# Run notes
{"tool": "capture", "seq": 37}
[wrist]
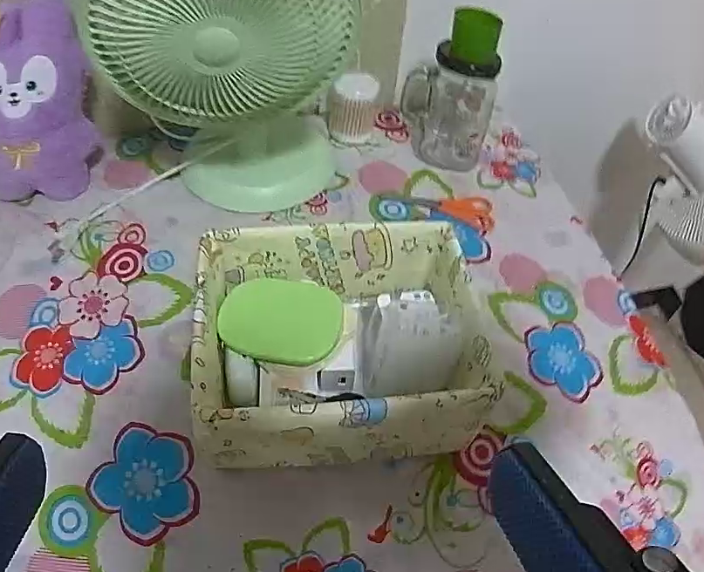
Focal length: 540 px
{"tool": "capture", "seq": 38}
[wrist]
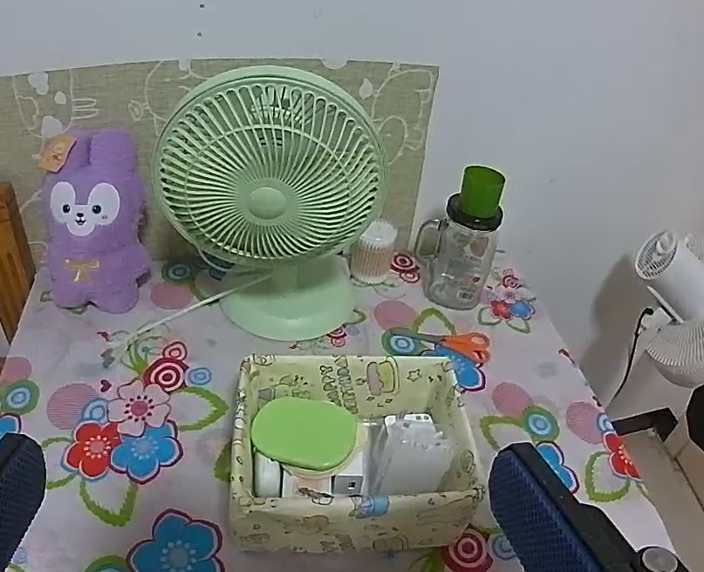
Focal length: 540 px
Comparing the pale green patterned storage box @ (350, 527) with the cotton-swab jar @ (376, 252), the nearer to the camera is the pale green patterned storage box.
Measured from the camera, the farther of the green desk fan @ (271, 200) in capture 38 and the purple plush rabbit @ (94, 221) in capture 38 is the purple plush rabbit.
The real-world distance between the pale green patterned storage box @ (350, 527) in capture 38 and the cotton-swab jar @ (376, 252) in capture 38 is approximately 402 mm.
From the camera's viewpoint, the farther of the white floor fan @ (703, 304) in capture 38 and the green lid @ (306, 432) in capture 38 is the white floor fan.
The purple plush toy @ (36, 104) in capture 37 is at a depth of 454 mm.
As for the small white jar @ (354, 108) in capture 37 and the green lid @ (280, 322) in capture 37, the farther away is the small white jar.
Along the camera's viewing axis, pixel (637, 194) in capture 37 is 1024 mm out.
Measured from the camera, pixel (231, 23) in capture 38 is 562 mm away.
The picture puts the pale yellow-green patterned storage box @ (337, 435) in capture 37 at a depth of 329 mm.
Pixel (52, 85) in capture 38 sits 543 mm from the camera.
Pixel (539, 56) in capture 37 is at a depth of 702 mm.
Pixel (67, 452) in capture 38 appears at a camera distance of 467 mm.
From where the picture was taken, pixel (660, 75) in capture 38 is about 734 mm away.
